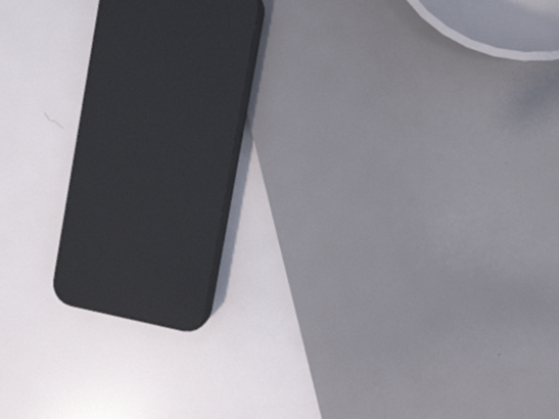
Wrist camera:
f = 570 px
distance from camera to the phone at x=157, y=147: 0.24 m
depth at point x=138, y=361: 0.25 m
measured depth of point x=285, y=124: 0.24 m
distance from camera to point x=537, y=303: 0.23 m
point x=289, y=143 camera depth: 0.24 m
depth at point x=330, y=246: 0.24 m
